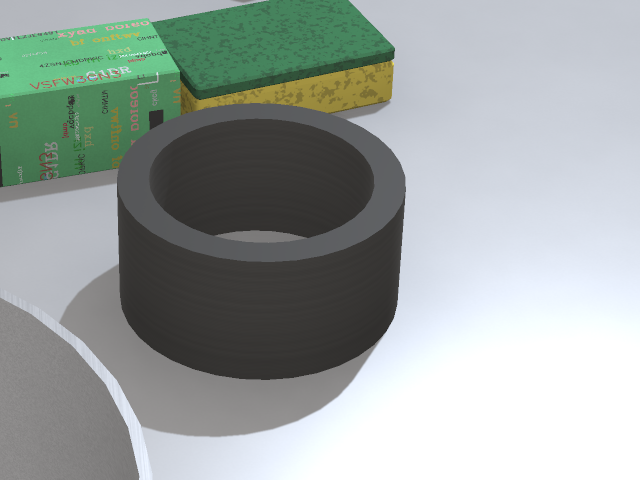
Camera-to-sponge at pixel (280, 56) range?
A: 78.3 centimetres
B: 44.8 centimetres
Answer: A
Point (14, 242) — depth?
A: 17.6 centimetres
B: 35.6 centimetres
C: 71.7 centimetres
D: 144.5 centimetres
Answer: C
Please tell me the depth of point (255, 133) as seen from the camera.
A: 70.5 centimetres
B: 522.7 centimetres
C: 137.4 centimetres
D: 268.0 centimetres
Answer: A
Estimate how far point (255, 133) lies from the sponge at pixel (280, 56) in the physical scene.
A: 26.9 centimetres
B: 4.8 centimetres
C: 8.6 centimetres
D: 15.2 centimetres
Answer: C
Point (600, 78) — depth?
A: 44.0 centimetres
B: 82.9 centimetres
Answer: B
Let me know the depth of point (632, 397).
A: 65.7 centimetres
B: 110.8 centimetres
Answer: A
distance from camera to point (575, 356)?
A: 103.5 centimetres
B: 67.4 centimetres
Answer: B
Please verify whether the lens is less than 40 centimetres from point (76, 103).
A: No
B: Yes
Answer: A
